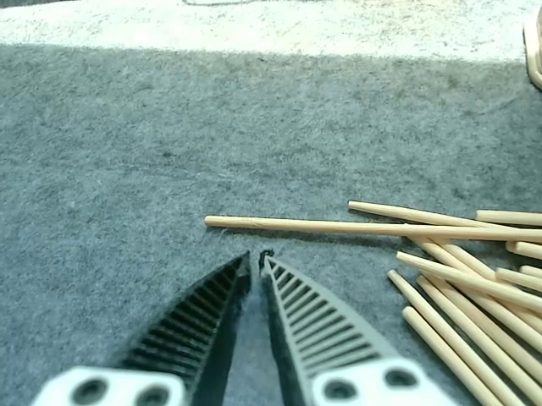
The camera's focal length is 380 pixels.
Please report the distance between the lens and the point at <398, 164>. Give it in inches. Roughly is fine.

8 in

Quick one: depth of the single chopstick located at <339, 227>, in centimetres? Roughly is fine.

19 cm

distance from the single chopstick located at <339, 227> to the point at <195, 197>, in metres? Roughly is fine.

0.08 m

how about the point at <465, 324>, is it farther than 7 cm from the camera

Yes

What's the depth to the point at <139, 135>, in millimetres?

244 mm

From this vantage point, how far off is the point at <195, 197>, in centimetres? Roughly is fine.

21 cm

